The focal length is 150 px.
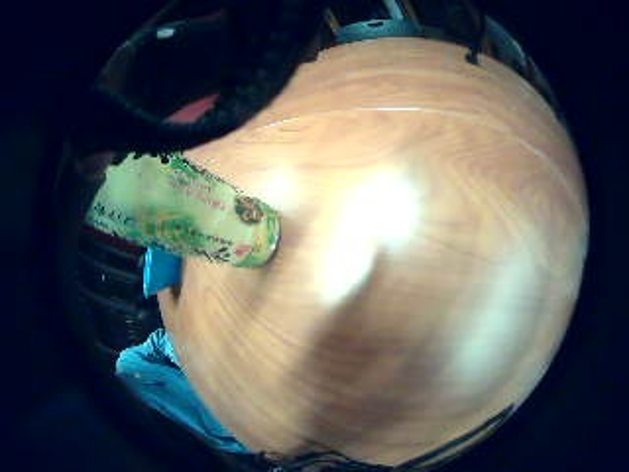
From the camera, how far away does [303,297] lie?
0.094 metres

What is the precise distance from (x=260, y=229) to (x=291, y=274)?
40mm

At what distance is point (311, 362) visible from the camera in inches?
3.08

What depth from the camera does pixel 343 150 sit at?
0.364 feet

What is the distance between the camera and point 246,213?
9.3 cm

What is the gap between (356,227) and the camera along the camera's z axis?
0.090 metres

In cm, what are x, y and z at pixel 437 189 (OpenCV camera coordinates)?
(6.8, -2.2, 6.9)

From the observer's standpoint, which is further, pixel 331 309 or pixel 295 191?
pixel 295 191

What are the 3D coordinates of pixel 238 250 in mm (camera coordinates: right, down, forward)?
(-54, 16, 91)

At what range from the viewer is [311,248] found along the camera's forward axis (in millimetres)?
101

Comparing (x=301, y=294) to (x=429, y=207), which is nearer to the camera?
(x=429, y=207)

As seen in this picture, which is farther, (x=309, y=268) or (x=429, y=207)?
(x=309, y=268)

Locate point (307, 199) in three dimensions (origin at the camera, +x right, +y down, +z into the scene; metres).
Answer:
(-0.009, -0.022, 0.114)

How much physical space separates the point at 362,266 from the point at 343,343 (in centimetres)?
4.9

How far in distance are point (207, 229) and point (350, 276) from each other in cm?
8.6

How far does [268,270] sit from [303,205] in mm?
60

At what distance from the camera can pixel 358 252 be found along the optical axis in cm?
8.5

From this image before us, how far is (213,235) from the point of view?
0.238 feet

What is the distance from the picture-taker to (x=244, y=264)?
105 mm

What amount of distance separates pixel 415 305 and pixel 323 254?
62 millimetres

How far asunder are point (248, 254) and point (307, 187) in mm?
68
